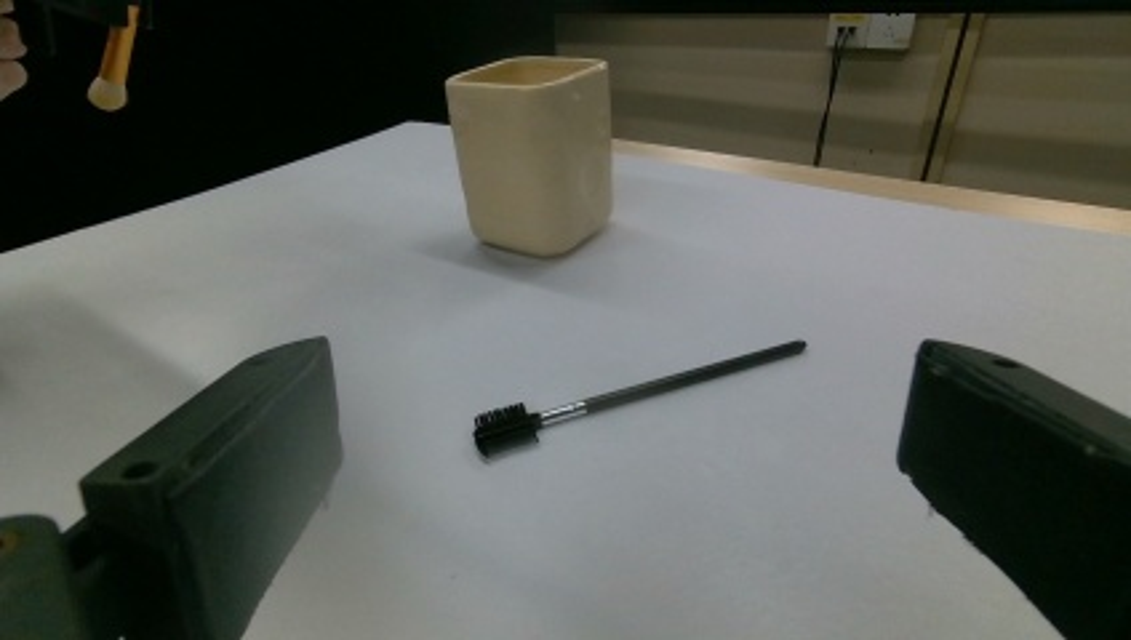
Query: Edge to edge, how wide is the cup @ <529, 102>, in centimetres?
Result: approximately 9.7 centimetres
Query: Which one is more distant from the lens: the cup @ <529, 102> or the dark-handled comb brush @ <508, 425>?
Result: the cup
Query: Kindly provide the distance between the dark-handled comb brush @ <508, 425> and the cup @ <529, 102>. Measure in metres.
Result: approximately 0.180 metres
